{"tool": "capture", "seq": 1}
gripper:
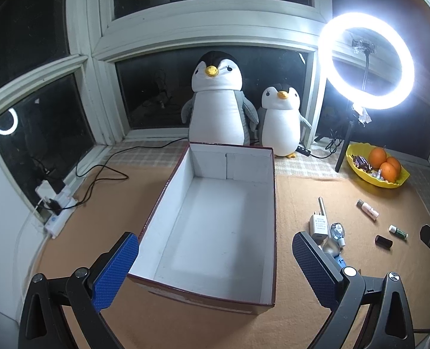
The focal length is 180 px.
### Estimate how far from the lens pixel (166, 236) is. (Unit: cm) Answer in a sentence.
The z-distance from the camera to pixel (166, 236) is 32.2 cm.

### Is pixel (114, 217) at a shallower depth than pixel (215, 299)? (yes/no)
no

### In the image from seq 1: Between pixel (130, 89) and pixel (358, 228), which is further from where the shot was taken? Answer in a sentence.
From the camera's viewpoint, the farther of pixel (358, 228) and pixel (130, 89) is pixel (130, 89).

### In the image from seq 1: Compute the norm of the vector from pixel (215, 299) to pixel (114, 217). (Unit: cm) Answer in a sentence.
A straight line from pixel (215, 299) to pixel (114, 217) would be 32.2 cm long.

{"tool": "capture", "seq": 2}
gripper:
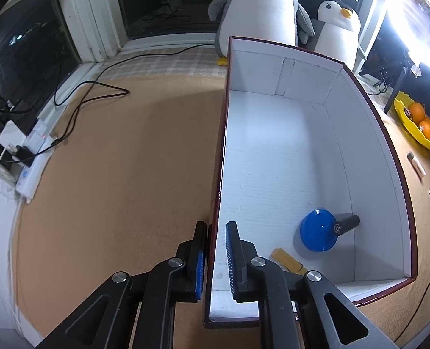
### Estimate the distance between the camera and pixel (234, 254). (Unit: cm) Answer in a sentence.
By my estimate, pixel (234, 254) is 8.3 cm from the camera.

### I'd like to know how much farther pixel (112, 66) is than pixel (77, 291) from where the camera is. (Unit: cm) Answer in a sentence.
Pixel (112, 66) sits deeper in the scene than pixel (77, 291), by 21.9 cm.

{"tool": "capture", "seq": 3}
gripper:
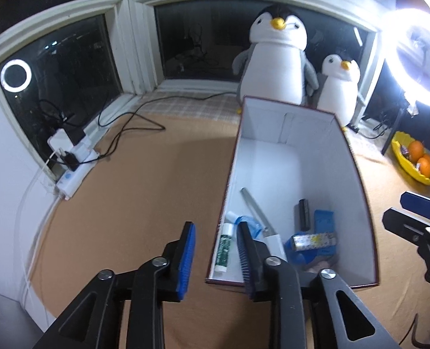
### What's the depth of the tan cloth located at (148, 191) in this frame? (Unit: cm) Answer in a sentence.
The distance from the camera to the tan cloth located at (148, 191) is 31.2 cm.

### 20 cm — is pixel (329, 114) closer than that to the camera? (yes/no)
no

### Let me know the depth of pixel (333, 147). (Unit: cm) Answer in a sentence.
Pixel (333, 147) sits 29.8 cm from the camera.

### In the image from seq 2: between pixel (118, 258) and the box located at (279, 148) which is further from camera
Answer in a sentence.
Comparing how far pixel (118, 258) and the box located at (279, 148) are from the camera, the farther is the box located at (279, 148).

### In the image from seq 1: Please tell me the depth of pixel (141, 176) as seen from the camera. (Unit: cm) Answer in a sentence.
The image puts pixel (141, 176) at a depth of 48.6 cm.

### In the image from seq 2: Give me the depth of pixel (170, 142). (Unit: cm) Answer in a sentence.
By my estimate, pixel (170, 142) is 24.2 cm from the camera.

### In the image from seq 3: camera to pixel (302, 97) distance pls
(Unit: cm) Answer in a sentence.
The depth of pixel (302, 97) is 39.7 cm.

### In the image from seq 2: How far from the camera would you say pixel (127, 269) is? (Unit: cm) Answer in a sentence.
In camera coordinates, pixel (127, 269) has a depth of 16.7 cm.

